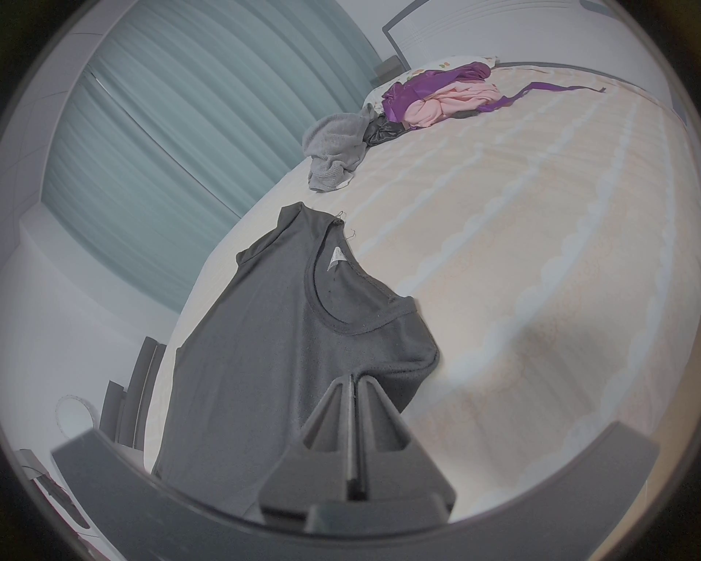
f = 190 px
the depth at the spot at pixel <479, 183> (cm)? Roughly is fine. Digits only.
16

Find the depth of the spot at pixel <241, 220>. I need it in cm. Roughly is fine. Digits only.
111

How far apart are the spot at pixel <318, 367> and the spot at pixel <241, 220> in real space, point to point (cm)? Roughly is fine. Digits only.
127

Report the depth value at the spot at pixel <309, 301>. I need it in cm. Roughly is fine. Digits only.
20

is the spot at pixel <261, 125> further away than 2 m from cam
nope

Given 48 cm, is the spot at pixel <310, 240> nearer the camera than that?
yep

